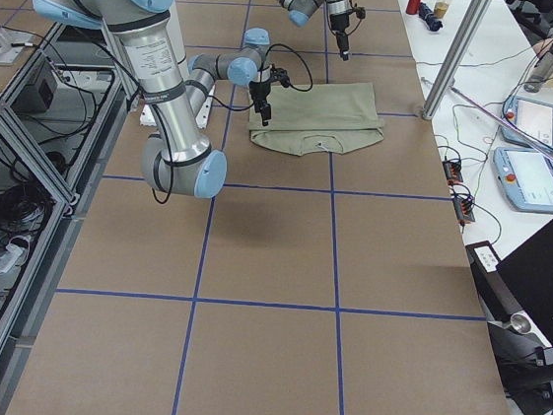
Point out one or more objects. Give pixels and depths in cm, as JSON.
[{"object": "clear water bottle", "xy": [547, 62], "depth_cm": 164.0}, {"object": "black laptop", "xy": [544, 272], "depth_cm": 86.1}, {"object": "folded dark blue umbrella", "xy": [425, 13], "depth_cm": 203.0}, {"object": "black box device", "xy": [39, 93], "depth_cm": 241.9}]
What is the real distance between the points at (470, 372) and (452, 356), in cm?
5.0
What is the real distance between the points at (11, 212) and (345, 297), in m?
1.874
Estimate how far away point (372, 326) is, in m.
0.981
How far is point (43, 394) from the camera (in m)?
0.886
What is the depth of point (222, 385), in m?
0.896
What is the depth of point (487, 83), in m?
1.741
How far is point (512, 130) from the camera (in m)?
1.480
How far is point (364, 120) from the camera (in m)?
1.405
